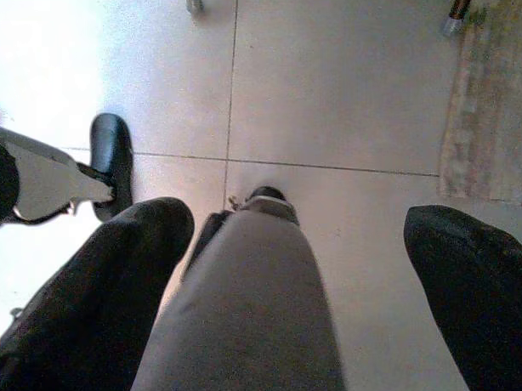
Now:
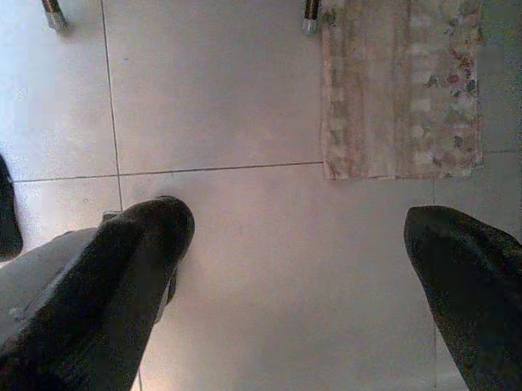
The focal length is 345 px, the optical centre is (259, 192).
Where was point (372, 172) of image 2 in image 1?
[494, 194]
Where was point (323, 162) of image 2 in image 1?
[440, 176]
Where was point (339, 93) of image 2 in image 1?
[472, 103]
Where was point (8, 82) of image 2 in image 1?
[143, 60]
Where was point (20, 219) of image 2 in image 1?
[135, 189]
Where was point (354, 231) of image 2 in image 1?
hidden
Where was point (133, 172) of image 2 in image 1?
[241, 159]
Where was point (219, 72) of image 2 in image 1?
[343, 68]
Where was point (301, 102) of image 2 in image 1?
[426, 108]
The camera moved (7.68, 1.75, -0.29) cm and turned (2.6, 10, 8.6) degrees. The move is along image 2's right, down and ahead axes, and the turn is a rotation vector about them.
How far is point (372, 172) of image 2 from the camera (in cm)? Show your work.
Match in image 1: (494, 194)
Lens distortion: small
Corrected for the turn = (494, 194) rotated by (-2.6, -10, -8.6) degrees = (414, 181)
Disparity in x = 414 - 372 = 42 px
Pixels from centre = 414 - 259 = 155 px
Depth = (focal length · move right - pixels from centre · move ahead) / disparity = (345 · 7.68 - 155 · (-0.29)) / 42 = (2649.6 - (-44.95)) / 42 = 2694.55 / 42 = 64.2 cm
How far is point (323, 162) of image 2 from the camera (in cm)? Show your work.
Match in image 1: (440, 176)
Lens distortion: small
Corrected for the turn = (440, 176) rotated by (-2.6, -10, -8.6) degrees = (366, 172)
Disparity in x = 366 - 323 = 43 px
Pixels from centre = 366 - 259 = 107 px
Depth = (focal length · move right - pixels from centre · move ahead) / disparity = (345 · 7.68 - 107 · (-0.29)) / 43 = (2649.6 - (-31.03)) / 43 = 2680.63 / 43 = 62.3 cm
